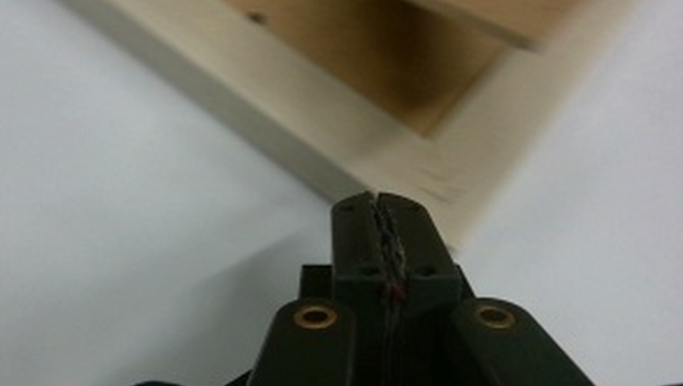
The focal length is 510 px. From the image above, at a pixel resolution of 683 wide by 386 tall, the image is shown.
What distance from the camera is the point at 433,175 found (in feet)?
0.484

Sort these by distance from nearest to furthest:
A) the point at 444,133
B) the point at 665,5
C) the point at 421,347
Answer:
the point at 421,347, the point at 444,133, the point at 665,5

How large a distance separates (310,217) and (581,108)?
0.105 meters

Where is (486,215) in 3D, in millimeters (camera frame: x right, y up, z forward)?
(42, -7, 148)

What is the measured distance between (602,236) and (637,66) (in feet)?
0.261

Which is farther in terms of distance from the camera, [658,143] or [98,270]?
[658,143]

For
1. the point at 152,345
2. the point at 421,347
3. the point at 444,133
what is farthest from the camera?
the point at 444,133

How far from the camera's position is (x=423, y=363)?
0.080m

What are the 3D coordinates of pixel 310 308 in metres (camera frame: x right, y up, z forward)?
(-0.005, -0.017, 0.074)

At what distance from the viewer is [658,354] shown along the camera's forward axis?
0.136 metres

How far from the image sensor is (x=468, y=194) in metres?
0.146

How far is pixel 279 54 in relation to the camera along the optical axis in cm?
16.1

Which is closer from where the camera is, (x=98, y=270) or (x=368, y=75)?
(x=98, y=270)

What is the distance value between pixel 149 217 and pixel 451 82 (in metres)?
0.104

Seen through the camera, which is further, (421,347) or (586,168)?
(586,168)

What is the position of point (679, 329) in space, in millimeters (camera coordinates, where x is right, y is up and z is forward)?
(95, -38, 141)

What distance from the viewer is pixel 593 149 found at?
0.170 m

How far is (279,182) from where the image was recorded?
0.482 ft

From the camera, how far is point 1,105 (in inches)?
5.76

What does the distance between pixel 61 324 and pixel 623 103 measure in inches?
7.50

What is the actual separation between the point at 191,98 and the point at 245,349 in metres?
0.080

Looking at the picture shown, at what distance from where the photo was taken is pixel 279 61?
159 mm

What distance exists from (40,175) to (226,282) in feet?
0.199
